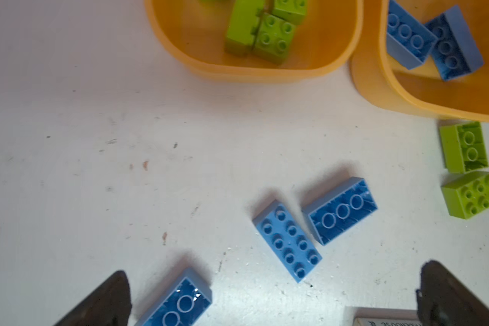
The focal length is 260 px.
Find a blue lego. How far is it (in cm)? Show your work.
Pixel: (336, 212)
Edge pixels: (312, 227), (369, 191)
Apparent size = sqrt((369 - 312)**2 + (227 - 191)**2) = 67 px
Physical size ~ 6.4 cm
Distance from the camera = focal length * physical size / apparent size = 260 * 6.4 / 67 = 24.8 cm
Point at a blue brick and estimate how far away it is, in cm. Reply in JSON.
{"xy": [163, 324], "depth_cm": 20.7}
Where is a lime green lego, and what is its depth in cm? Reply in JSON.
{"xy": [470, 193], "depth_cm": 26.3}
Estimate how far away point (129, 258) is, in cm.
22.6
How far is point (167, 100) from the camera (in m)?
0.238
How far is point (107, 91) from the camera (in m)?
0.230
